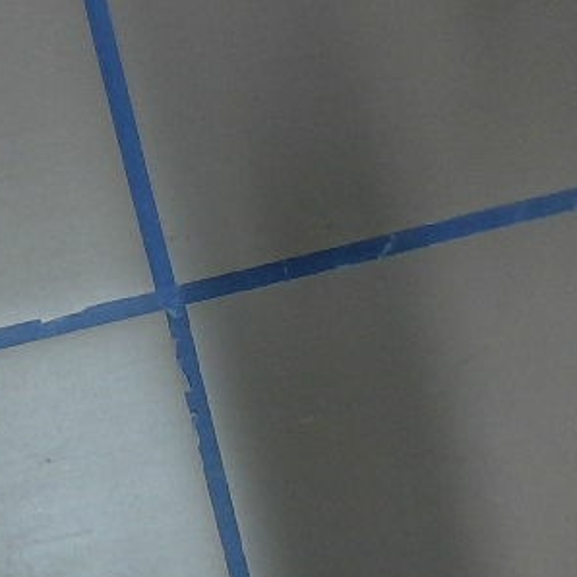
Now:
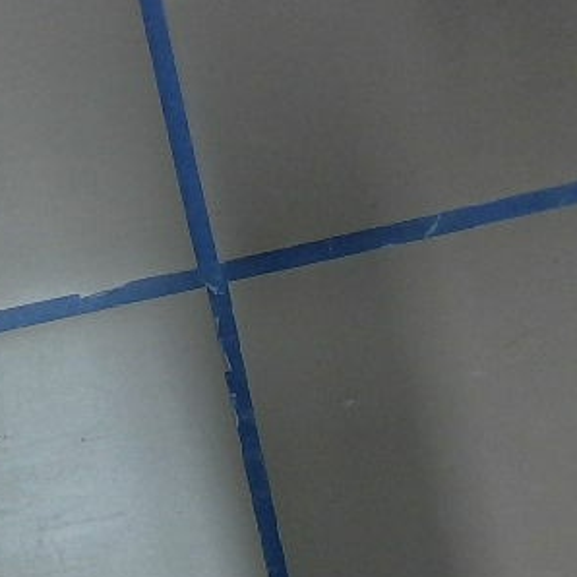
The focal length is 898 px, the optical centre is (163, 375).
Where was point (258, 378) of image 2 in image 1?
[218, 398]
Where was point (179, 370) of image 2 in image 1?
[140, 392]
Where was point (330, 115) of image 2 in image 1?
[282, 138]
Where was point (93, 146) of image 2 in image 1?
[49, 174]
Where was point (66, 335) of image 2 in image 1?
[29, 360]
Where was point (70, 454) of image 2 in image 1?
[36, 474]
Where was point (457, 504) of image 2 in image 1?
[419, 518]
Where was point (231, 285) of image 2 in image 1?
[188, 308]
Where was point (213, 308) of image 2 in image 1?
[172, 331]
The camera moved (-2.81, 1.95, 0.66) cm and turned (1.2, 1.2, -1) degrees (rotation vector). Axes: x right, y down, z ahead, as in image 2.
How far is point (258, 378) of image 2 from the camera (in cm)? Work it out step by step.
Same point in image 1: (218, 398)
Lens distortion: small
Without the rotation = (218, 398) rotated by (-1.2, -1.2, 1) degrees = (199, 418)
Shift in x = 199 − 258 = -59 px
Pixels from centre = 199 − 163 = 36 px
Depth = (focal length × move right − pixels from centre × move ahead) / shift = (898 × (-2.81) − 36 × 0.66) / (-59) = (-2523.38 − 23.76) / (-59) = -2547.14 / (-59) = 43.2 cm
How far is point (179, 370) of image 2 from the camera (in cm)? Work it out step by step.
Same point in image 1: (140, 392)
Lens distortion: small
Without the rotation = (140, 392) rotated by (-1.2, -1.2, 1) degrees = (121, 410)
Shift in x = 121 − 179 = -58 px
Pixels from centre = 121 − 163 = -42 px
Depth = (focal length × move right − pixels from centre × move ahead) / shift = (898 × (-2.81) − (-42) × 0.66) / (-58) = (-2523.38 − (-27.72)) / (-58) = -2495.66 / (-58) = 43.0 cm
